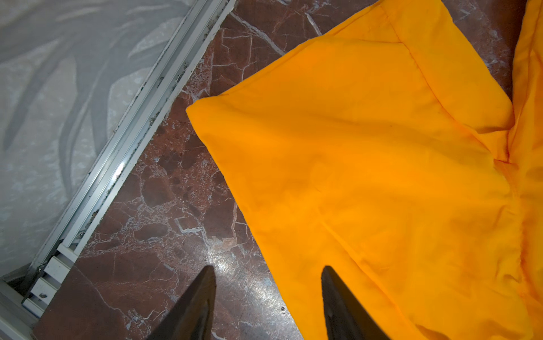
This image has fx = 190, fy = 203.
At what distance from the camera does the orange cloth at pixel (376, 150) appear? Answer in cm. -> 19.5 cm
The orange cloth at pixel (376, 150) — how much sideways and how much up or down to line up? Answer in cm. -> 11.1 cm to the right, then 1.6 cm up
